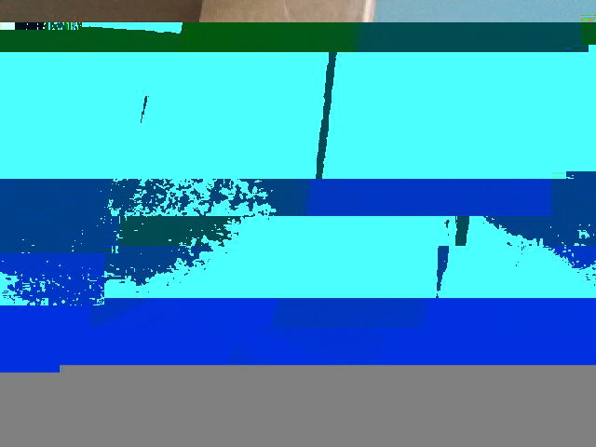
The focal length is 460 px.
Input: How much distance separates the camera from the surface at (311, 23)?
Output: ~8.0 cm
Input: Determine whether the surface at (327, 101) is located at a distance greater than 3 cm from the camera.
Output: yes
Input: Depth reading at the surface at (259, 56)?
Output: ~7.9 cm
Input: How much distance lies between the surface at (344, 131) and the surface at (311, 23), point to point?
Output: ~2.1 cm
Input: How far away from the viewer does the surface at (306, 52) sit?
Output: ~7.8 cm
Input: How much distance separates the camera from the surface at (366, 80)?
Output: ~7.5 cm
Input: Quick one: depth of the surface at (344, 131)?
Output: ~7.4 cm
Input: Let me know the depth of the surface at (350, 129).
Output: ~7.4 cm
